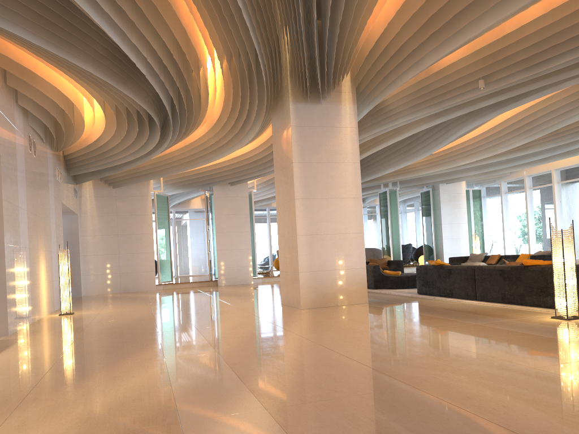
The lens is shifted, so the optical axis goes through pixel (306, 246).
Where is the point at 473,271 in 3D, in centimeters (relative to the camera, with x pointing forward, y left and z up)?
(815, -271, -42)

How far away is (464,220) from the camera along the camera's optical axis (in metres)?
20.9

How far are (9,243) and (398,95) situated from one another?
719cm

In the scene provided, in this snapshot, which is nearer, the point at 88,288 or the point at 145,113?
the point at 145,113

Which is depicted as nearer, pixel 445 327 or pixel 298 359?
pixel 298 359

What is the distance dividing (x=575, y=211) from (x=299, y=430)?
58.0 ft

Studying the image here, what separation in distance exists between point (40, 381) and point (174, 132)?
7.78 meters

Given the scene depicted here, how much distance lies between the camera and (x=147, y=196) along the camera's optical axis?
17216 mm

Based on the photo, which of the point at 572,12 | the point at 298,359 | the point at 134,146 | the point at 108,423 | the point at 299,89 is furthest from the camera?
the point at 134,146

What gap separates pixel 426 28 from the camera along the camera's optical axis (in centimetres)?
657

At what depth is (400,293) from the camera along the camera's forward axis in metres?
10.3

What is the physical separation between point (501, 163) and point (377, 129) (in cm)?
793

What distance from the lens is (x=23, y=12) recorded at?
5.42m

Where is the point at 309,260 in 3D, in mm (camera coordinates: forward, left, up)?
(8558, -46, -254)

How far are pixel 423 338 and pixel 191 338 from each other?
2704mm

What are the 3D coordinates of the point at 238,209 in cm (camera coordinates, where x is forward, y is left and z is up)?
(1790, 243, 131)

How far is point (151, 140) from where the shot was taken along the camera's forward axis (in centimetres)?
1132

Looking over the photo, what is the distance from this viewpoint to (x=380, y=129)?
35.3ft

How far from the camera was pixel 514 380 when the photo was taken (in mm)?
3332

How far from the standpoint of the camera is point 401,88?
9463mm

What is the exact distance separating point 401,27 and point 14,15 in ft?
15.0

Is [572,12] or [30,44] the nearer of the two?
[30,44]

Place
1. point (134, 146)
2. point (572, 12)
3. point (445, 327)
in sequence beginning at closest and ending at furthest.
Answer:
point (445, 327)
point (572, 12)
point (134, 146)
